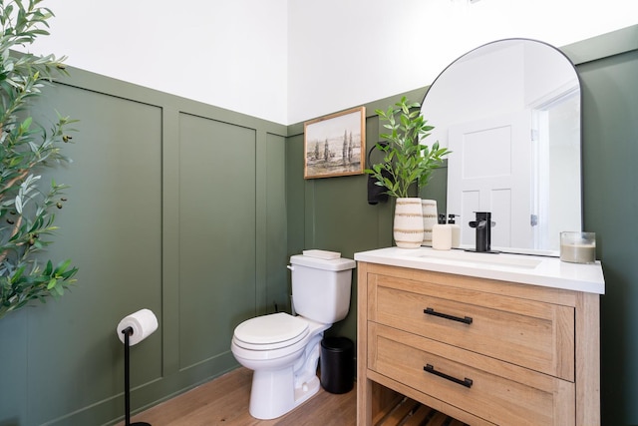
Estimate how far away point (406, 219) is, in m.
1.56
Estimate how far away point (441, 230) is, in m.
1.48
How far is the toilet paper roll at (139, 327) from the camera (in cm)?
136.9
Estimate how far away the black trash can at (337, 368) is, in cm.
179.2
